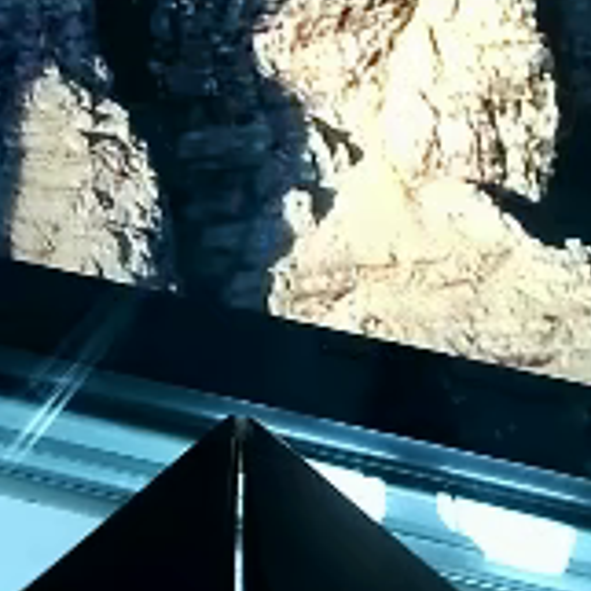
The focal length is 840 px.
[request] Would the spot at pixel (255, 295) be more than 0.2 meters from the camera in this shot?
1: No 2: Yes
[reply] 2
[request] What's the camera's distance to the spot at pixel (60, 49)?
1: 0.631 meters 2: 0.317 meters 3: 0.160 meters
[reply] 2
[request] How far away does the spot at pixel (581, 468) sit from the point where this was shot?
1: 0.348 meters 2: 0.159 meters
[reply] 1
[request] does the spot at pixel (321, 295) sit further than 0.17 meters away from the lens
1: Yes 2: No
[reply] 1
[request] Say the depth of the spot at pixel (486, 313).
1: 0.490 meters 2: 0.331 meters
[reply] 2
[request] Any idea how far the spot at pixel (255, 295) is from the spot at pixel (589, 313)?
1: 0.242 meters 2: 0.128 meters 3: 0.036 meters 4: 0.068 meters
[reply] 2
[request] Along the viewing direction, how far away is the spot at pixel (589, 313)?
1: 0.666 meters 2: 0.329 meters 3: 0.162 meters
[reply] 2
